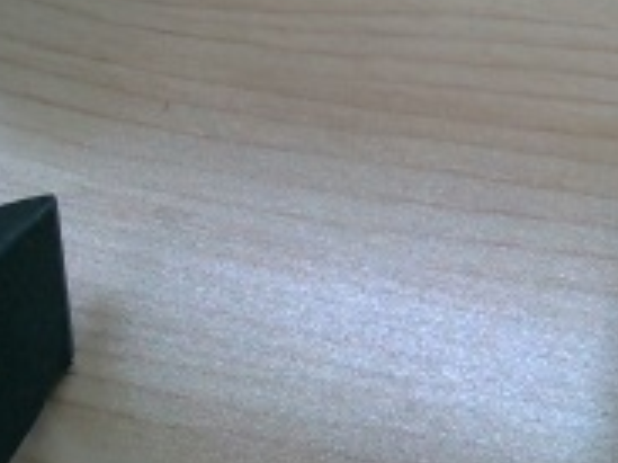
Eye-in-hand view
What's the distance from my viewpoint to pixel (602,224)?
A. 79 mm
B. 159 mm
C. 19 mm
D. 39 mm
A. 79 mm
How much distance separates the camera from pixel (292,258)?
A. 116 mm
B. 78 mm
B. 78 mm
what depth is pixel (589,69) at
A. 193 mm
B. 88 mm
B. 88 mm
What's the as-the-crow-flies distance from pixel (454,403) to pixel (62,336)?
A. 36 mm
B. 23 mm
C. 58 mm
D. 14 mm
A. 36 mm
